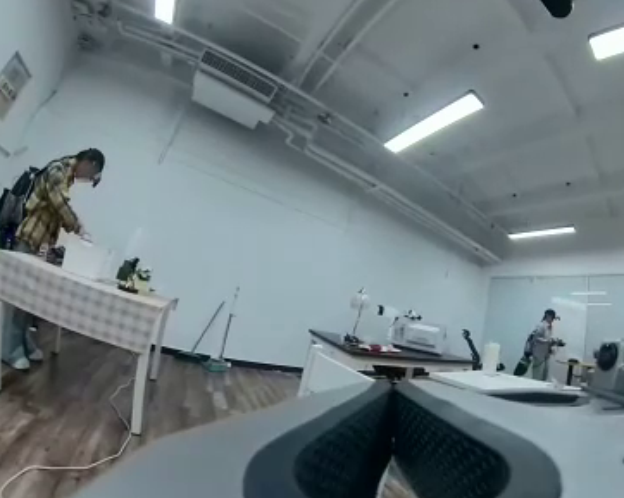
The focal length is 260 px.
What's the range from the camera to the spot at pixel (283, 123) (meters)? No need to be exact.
The camera is 3.1 m from the spot at pixel (283, 123).

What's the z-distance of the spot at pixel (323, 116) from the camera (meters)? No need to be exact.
I'd say 2.7 m.

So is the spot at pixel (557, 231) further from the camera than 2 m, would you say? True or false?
true

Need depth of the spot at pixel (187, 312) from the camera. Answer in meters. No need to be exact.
It's about 3.1 m away.

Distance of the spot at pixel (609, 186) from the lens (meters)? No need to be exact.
About 2.4 m from the camera.

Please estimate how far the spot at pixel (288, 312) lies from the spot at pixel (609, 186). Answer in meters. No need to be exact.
roughly 5.5 m

